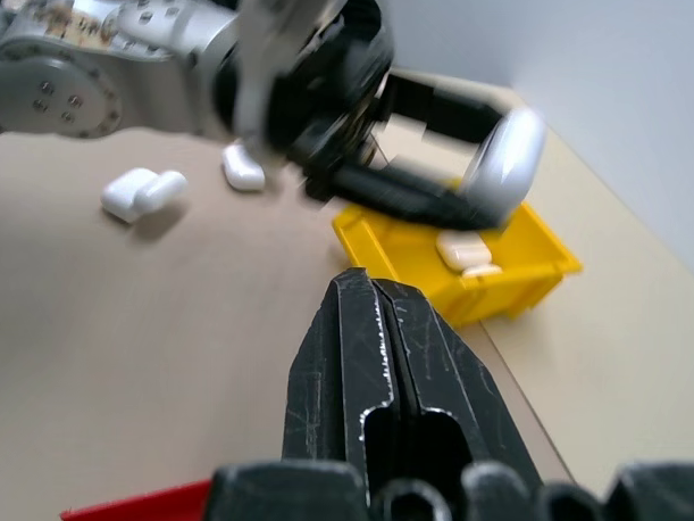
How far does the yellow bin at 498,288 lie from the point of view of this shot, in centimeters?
33.3 cm.
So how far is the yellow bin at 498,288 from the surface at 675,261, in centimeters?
40.9 cm.
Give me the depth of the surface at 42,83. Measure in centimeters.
20.8 cm.
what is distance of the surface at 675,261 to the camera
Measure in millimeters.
591 mm.
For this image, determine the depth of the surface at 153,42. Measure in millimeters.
199 mm.
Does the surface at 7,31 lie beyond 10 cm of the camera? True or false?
True.
